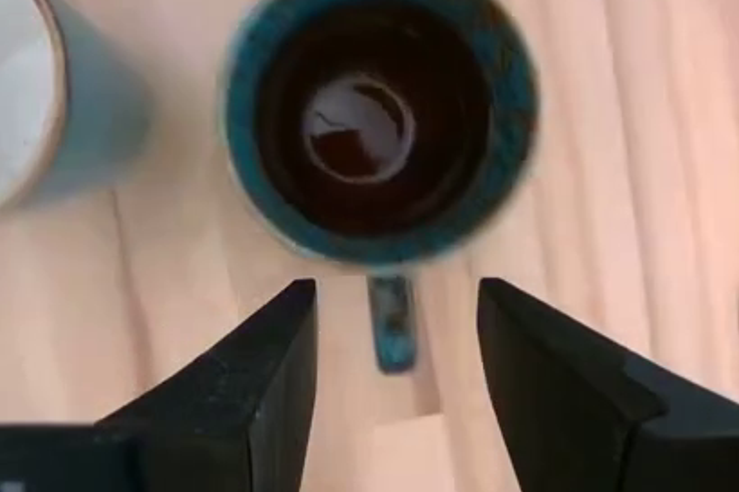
**Question:** Forward distance along the approach axis, fingertips to the dark mug near (381, 107)? [millimetres]
**Answer:** 188

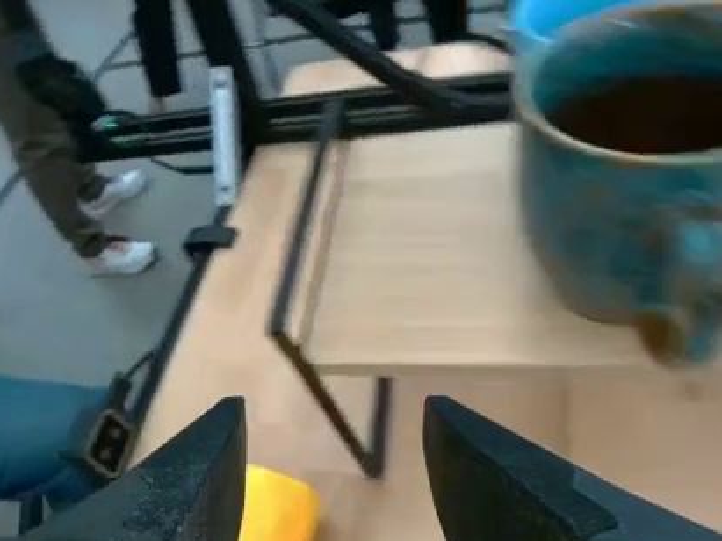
**Question:** Forward distance along the approach axis, fingertips to the yellow-orange faceted mug near (271, 536)? [millimetres]
**Answer:** 170

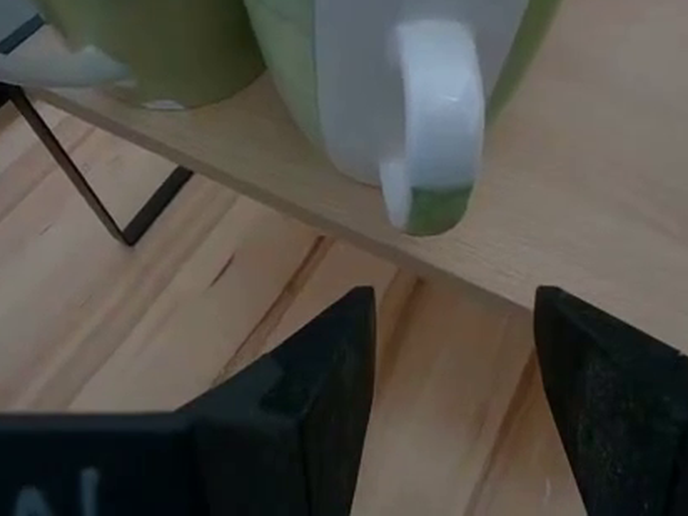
**Question:** Forward distance along the approach axis, fingertips to the green mug near (409, 30)? [millimetres]
**Answer:** 21

